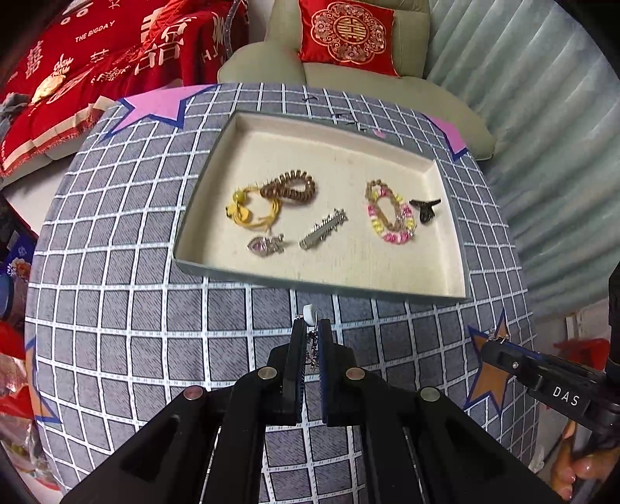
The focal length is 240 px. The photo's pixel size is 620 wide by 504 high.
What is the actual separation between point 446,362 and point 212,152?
1.110 ft

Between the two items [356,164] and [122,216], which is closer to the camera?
[122,216]

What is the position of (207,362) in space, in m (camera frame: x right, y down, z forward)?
(-0.088, 0.081, 0.174)

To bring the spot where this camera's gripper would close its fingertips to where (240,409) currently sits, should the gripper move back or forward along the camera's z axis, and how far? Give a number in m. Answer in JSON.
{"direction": "back", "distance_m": 0.073}

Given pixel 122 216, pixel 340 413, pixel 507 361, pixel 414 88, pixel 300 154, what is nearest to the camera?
pixel 340 413

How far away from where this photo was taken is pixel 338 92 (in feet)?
1.211

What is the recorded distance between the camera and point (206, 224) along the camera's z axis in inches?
8.39

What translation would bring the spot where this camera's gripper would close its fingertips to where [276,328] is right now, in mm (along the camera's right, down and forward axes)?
(-31, 19, 68)

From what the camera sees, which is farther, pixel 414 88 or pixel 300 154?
pixel 414 88

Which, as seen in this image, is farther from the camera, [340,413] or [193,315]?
[193,315]

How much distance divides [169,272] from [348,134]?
10.45 inches

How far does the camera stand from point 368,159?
0.987ft

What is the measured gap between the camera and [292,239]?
22.8 cm

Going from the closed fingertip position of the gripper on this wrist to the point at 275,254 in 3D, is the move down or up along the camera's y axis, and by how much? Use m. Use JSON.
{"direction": "up", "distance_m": 0.044}

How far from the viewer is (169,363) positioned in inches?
6.47

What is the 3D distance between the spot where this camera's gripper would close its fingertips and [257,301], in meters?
0.088

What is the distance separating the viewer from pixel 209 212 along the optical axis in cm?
21.8

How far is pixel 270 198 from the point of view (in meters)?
0.235

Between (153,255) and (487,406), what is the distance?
16.95 inches

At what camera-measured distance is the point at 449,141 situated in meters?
0.403

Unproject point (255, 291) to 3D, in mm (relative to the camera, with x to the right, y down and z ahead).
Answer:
(-51, 23, 206)

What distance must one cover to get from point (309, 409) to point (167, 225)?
22.0cm

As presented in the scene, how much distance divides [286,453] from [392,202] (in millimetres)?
289

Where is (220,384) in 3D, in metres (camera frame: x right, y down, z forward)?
(-0.076, 0.098, 0.170)

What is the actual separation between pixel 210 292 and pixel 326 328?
12.9cm

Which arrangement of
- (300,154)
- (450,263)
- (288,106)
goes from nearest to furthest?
(450,263)
(300,154)
(288,106)

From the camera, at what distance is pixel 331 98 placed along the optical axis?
35.2 centimetres
